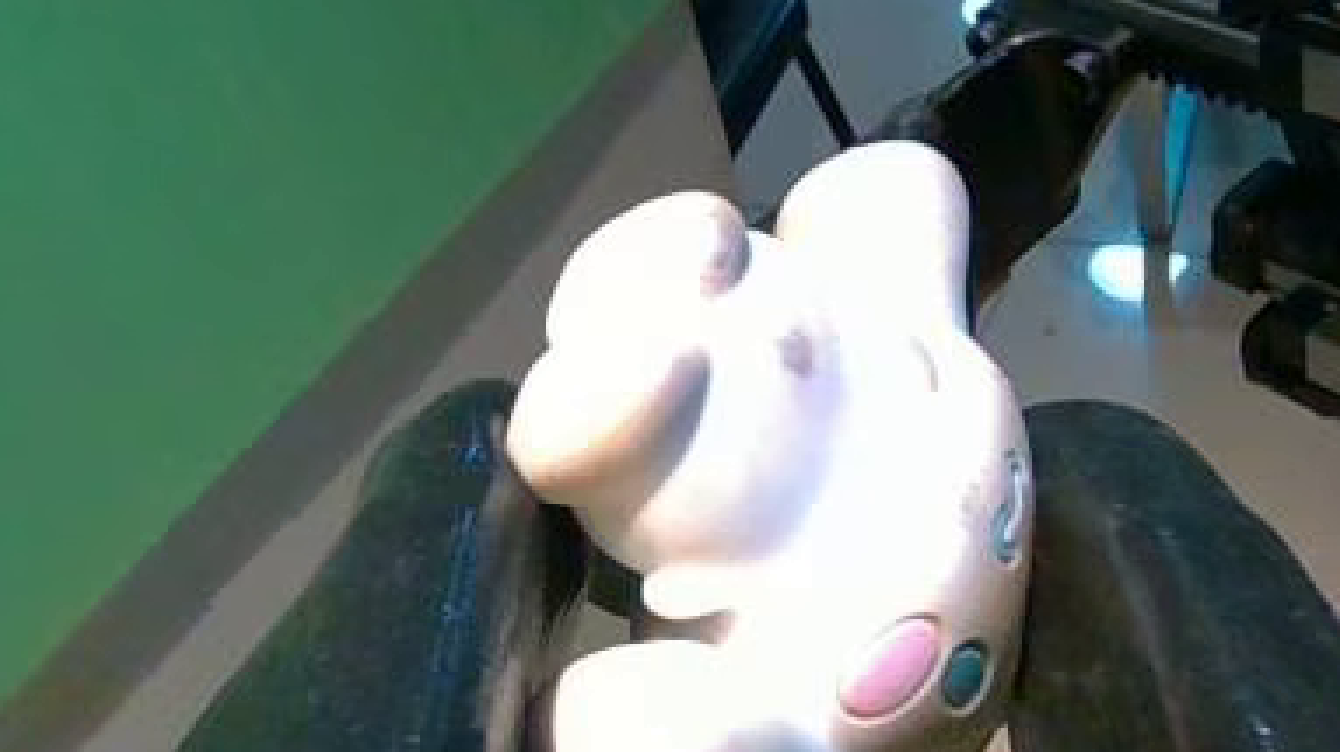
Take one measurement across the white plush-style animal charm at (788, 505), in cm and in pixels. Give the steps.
True span ≈ 2.6 cm
Edges: (583, 519), (1027, 489)
Span in the image = √((1027 - 583)² + (519 - 489)²) = 445 px
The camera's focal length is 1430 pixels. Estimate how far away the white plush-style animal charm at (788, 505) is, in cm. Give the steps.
Depth = focal length × true span / span in the image = 1430 × 2.6 / 445 = 8.4 cm
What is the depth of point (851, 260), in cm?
10.0
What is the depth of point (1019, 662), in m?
0.09
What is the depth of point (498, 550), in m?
0.08
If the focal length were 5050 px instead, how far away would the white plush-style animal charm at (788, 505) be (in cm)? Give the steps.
Depth = focal length × true span / span in the image = 5050 × 2.6 / 445 = 29.5 cm
